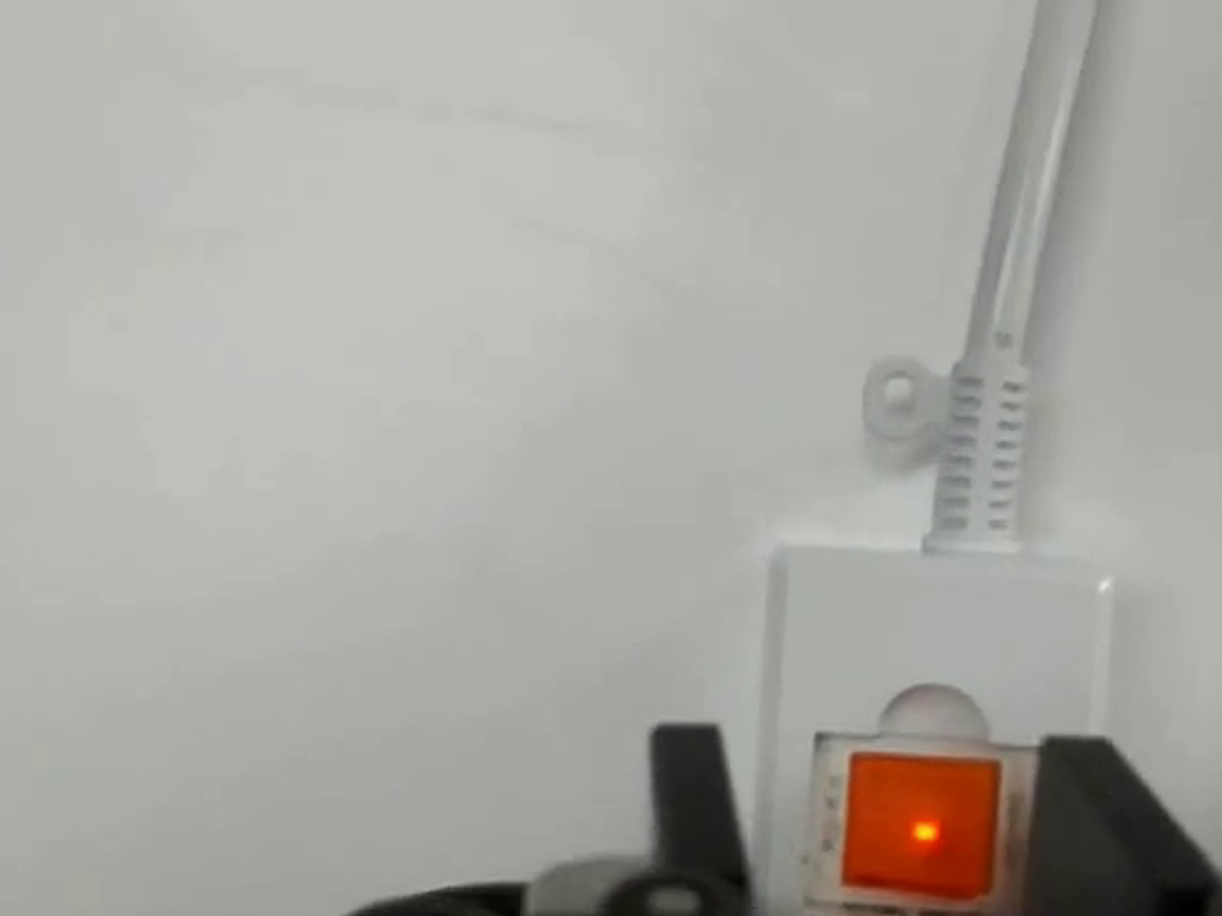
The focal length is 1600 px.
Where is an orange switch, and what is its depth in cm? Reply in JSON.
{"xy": [914, 803], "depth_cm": 23.2}
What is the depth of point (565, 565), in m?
0.272
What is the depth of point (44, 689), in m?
0.284
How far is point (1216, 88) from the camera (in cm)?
25.6
